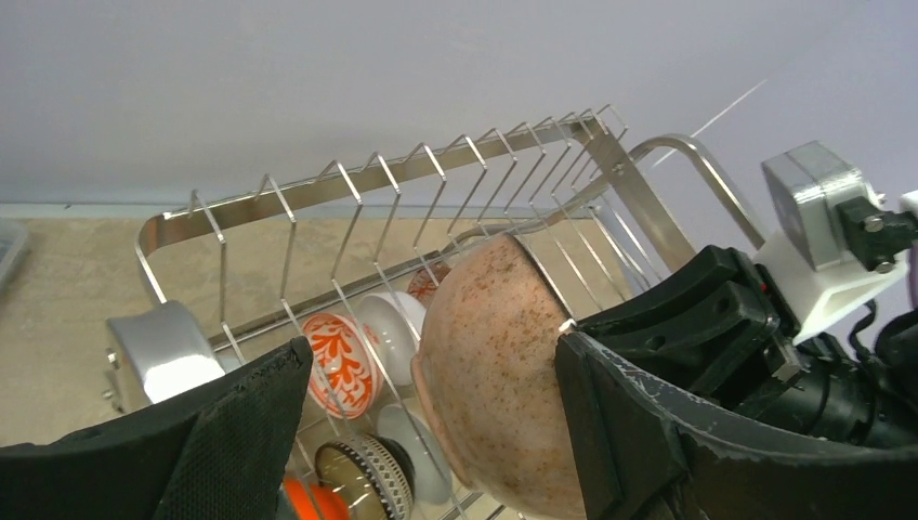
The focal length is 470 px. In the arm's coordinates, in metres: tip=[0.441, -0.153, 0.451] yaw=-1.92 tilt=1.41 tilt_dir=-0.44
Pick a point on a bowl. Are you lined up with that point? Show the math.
Bowl: pixel (393, 421)
Going straight down, the gripper lands at: (252, 488)
Offset right in the picture ≈ 0.107 m
Offset up in the picture ≈ 0.057 m
Picture right, in the arm's axes = (cos(yaw), sin(yaw)) = (cos(-1.92), sin(-1.92)) = (-0.342, -0.940)
Picture up, in the arm's axes = (-sin(yaw), cos(yaw)) = (0.940, -0.342)
Move = offset right · picture right + offset up · picture up = 0.107 · (-0.342, -0.940) + 0.057 · (0.940, -0.342) = (0.017, -0.120) m
Target = tip + move = (0.441, -0.153) + (0.017, -0.120) = (0.458, -0.273) m
Distance to move = √(0.017² + (-0.120)²) = 0.121 m
Lined up (within 0.02 m)? 0.121 ≥ 0.02, so no
